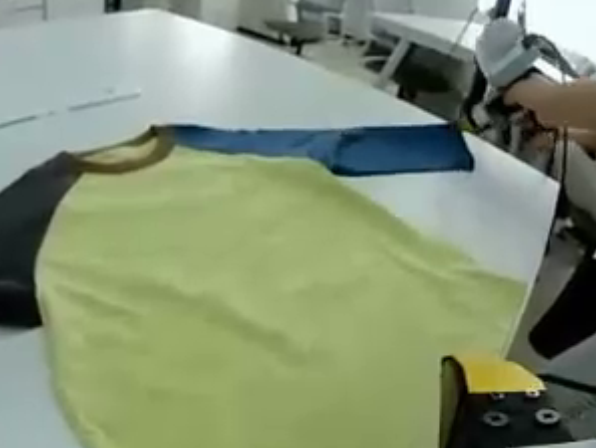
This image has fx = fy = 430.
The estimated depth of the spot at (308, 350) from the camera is 281 mm.
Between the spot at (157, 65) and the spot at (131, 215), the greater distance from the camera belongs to the spot at (157, 65).
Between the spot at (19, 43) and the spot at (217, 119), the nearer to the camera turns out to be the spot at (217, 119).
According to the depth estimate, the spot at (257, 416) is 231 mm from the camera.
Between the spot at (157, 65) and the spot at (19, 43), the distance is 349 mm.
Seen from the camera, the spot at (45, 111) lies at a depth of 474 mm.
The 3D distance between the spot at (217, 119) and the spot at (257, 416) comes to 418 mm.
